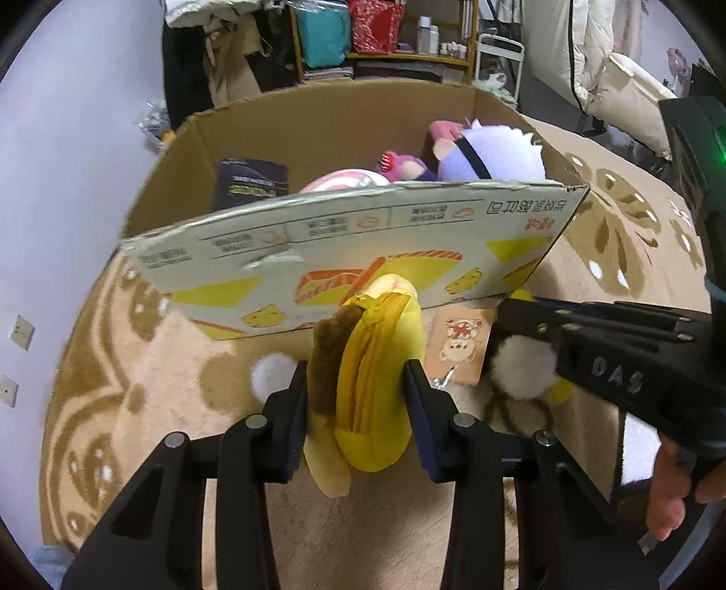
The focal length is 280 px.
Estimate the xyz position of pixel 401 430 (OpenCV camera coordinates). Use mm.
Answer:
(18, 58, 110)

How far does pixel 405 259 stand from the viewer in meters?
0.136

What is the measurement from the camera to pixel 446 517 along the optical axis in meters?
0.117

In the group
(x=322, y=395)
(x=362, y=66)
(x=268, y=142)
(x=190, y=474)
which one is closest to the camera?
(x=190, y=474)

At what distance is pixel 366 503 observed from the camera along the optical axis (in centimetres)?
12.5

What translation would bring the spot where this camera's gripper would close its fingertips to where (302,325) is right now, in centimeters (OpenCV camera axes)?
(-3.7, -1.6, 4.9)

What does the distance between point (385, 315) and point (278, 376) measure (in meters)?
0.100

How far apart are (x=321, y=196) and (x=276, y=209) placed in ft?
0.055

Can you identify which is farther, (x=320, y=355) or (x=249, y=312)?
(x=249, y=312)

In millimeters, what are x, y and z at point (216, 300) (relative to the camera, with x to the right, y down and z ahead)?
(-76, 2, 135)

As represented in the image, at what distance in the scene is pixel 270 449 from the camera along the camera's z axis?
68mm

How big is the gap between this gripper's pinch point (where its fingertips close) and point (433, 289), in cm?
7.2

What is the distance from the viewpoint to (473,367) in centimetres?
15.3

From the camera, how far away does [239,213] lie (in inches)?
3.52

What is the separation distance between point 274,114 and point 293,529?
0.282 m

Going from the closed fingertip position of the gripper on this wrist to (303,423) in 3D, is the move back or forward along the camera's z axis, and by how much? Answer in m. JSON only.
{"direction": "back", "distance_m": 0.041}

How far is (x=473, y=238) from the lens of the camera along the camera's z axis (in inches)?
5.14

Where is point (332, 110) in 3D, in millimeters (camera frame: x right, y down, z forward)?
(-21, -146, 185)

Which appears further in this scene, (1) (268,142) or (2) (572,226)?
(2) (572,226)

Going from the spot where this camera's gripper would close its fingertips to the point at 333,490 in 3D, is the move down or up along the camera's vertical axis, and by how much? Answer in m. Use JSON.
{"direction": "down", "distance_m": 0.049}

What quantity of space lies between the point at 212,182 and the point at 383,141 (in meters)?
0.153

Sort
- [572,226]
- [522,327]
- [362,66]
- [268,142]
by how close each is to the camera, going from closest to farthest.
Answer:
[522,327] → [268,142] → [572,226] → [362,66]

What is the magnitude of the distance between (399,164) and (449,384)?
0.164 meters

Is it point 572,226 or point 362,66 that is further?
point 362,66

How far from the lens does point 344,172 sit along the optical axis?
0.584 ft

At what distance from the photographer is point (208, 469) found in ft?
0.200

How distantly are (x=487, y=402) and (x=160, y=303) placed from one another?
275 millimetres
